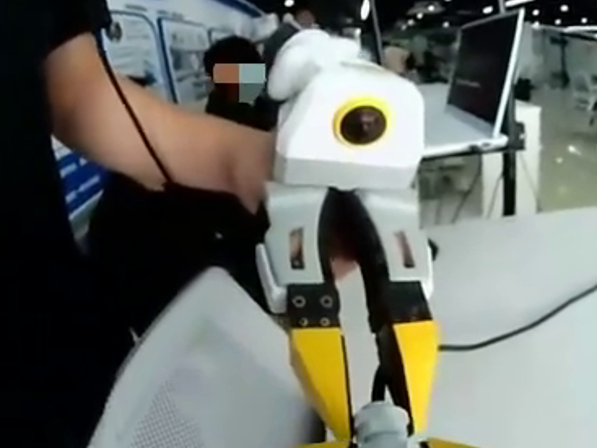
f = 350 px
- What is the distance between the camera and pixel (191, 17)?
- It's roughly 2426 mm from the lens.
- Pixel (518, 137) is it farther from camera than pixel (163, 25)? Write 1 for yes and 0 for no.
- 0
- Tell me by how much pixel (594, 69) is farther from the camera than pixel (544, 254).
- That's about 2811 mm.
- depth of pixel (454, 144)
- Roughly 520 mm from the viewpoint.
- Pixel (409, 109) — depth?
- It's 141 mm away.
